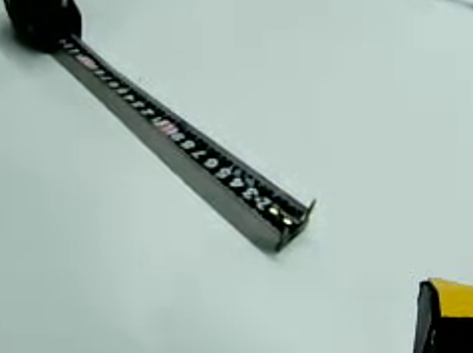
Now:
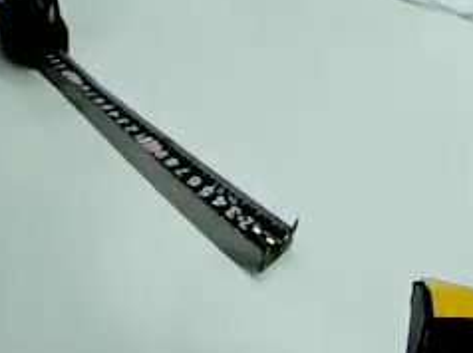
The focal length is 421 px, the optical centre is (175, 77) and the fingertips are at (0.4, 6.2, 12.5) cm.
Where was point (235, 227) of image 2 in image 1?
[253, 207]
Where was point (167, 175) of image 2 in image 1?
[184, 157]
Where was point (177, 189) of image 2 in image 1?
[195, 171]
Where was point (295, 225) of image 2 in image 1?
[311, 205]
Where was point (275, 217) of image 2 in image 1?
[291, 198]
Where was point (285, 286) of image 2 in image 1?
[300, 267]
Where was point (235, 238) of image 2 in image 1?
[252, 219]
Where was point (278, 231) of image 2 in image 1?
[296, 212]
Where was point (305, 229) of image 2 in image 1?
[319, 210]
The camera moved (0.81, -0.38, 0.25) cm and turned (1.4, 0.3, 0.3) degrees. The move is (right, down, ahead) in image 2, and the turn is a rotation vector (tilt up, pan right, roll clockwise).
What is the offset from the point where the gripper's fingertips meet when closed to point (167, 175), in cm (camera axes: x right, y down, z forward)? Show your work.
Same point in image 1: (184, 157)
Lens distortion: small
Corrected for the turn = (184, 157) rotated by (-1.4, -0.3, -0.3) degrees = (182, 168)
Parallax in x = 182 - 167 = 15 px
Pixels from centre = 182 - 175 = 7 px
Depth = (focal length * move right - pixels from centre * move ahead) / parallax = (421 * 0.81 - 7 * 0.25) / 15 = (341.01 - 1.75) / 15 = 339.26 / 15 = 22.6 cm
Right of the camera = (x - centre x) * depth / focal length = (167 - 175) * 22.6 / 421 = -0.4 cm
Down from the camera = (y - centre y) * depth / focal length = (175 - 77) * 22.6 / 421 = 5.3 cm
Offset = (right, down, depth) - fingertips = (-0.4, 5.3, 22.6) - (0.4, 6.2, 12.5) = (-0.8, -0.9, 10.1) cm
If I closed now, would that point be between the fingertips? no
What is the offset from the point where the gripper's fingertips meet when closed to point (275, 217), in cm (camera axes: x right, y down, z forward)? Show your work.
Same point in image 1: (291, 198)
Lens distortion: noticeable, but triangulation still works here
Corrected for the turn = (291, 198) rotated by (-1.4, -0.3, -0.3) degrees = (290, 208)
Parallax in x = 290 - 275 = 15 px
Pixels from centre = 290 - 175 = 115 px
Depth = (focal length * move right - pixels from centre * move ahead) / parallax = (421 * 0.81 - 115 * 0.25) / 15 = (341.01 - 28.75) / 15 = 312.26 / 15 = 20.8 cm
Right of the camera ~ 5.2 cm
Down from the camera ~ 7.4 cm
Offset = (right, down, depth) - fingertips = (5.2, 7.4, 20.8) - (0.4, 6.2, 12.5) = (4.8, 1.2, 8.3) cm
If I closed now, would that point be between the fingertips? no
